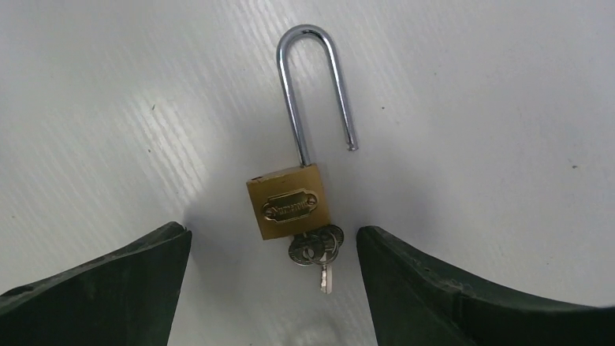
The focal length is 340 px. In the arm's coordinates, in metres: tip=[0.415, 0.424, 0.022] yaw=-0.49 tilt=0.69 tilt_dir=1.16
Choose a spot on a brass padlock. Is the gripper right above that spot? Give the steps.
Brass padlock: pixel (287, 206)
Going straight down, the gripper lands at: (272, 229)
Gap right in the image ≈ 0.007 m
Gap up in the image ≈ 0.013 m
Image right, in the arm's axes = (cos(yaw), sin(yaw)) = (cos(-0.49), sin(-0.49)) = (0.882, -0.471)
Image up, in the arm's axes = (-sin(yaw), cos(yaw)) = (0.471, 0.882)
Move = gap right * image right + gap up * image up = 0.007 * (0.882, -0.471) + 0.013 * (0.471, 0.882) = (0.012, 0.008) m
Goal = tip + move = (0.415, 0.424) + (0.012, 0.008) = (0.427, 0.432) m
Length of the move = sqrt(0.012^2 + 0.008^2) = 0.014 m
Lined up (within 0.02 m)? 0.014 < 0.02, so yes
